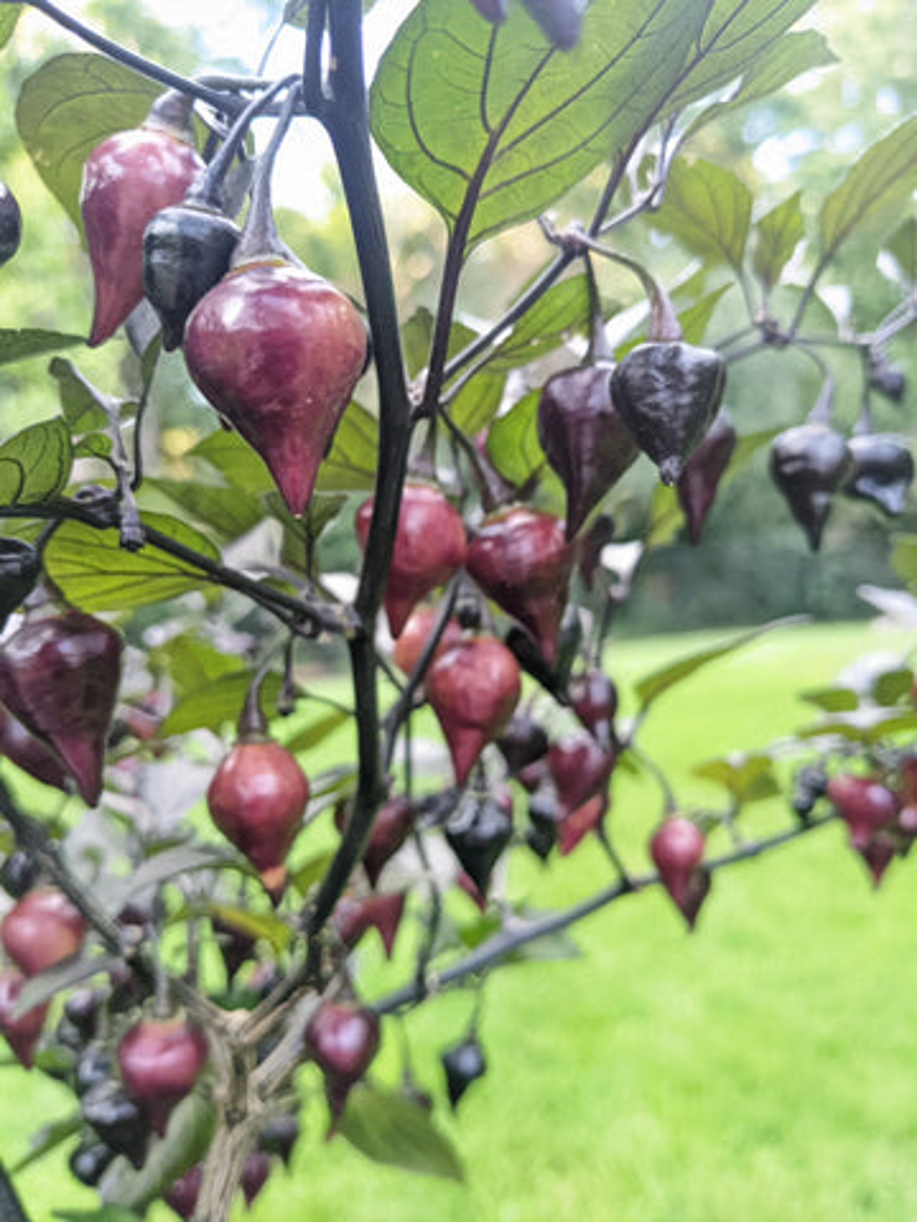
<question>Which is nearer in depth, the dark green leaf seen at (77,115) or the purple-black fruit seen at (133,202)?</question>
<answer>The purple-black fruit</answer>
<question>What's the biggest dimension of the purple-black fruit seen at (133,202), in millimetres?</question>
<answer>32 millimetres</answer>
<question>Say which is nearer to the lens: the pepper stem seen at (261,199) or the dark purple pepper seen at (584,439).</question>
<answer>The pepper stem</answer>
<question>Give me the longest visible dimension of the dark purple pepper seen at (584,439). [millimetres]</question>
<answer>22 millimetres</answer>
